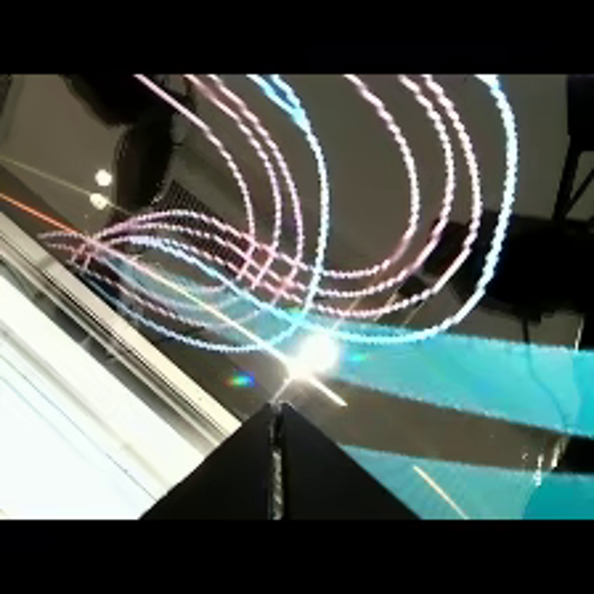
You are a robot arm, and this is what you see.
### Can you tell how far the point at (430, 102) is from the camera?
9.2 inches

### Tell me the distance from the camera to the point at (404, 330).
10.6 inches

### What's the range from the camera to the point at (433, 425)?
10.9 inches

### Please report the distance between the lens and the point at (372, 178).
10.0 inches

